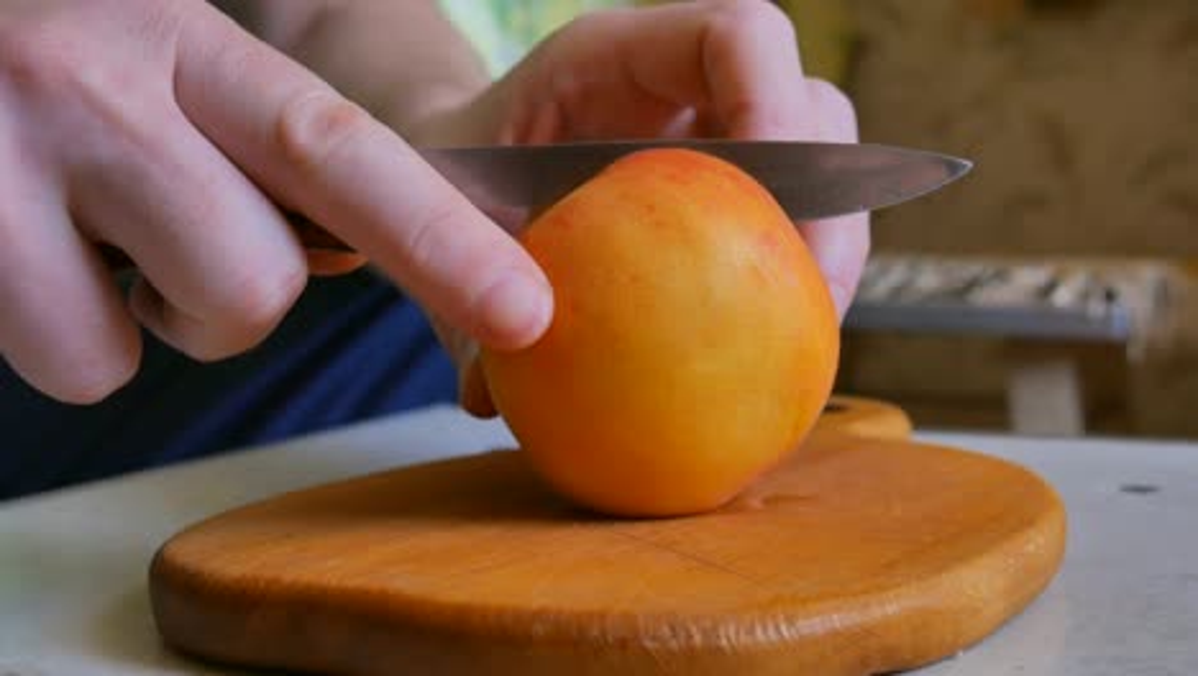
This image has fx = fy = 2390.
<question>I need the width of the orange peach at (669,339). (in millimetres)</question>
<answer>I'd estimate 73 mm.</answer>
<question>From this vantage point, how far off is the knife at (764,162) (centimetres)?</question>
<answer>About 52.9 cm.</answer>
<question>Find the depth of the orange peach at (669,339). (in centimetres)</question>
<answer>Maybe 46.9 cm.</answer>
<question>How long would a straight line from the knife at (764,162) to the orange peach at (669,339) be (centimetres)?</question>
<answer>7.5 cm or so.</answer>
